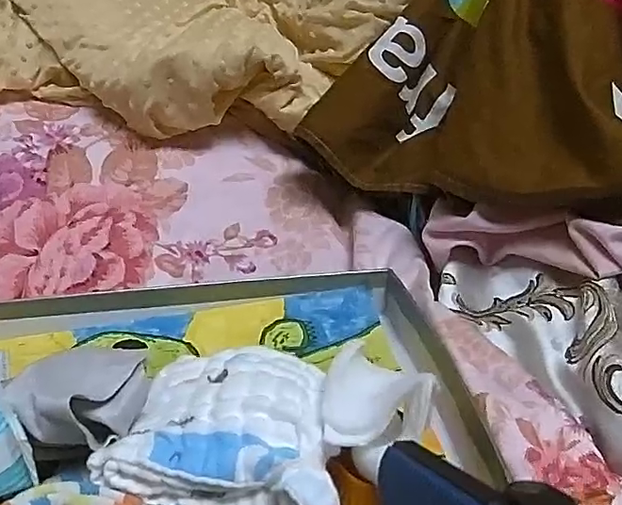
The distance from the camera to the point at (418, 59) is 590 millimeters.
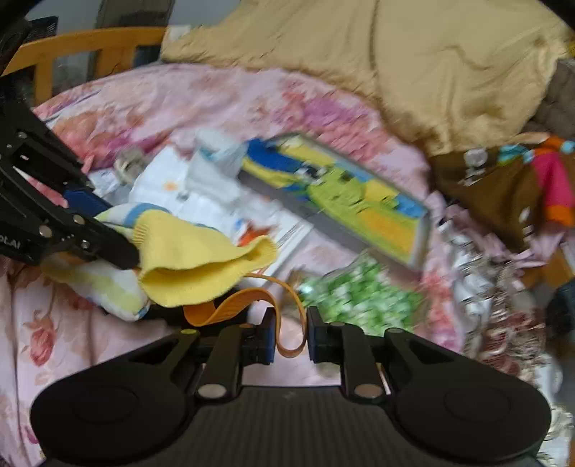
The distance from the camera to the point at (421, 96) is 658 millimeters.
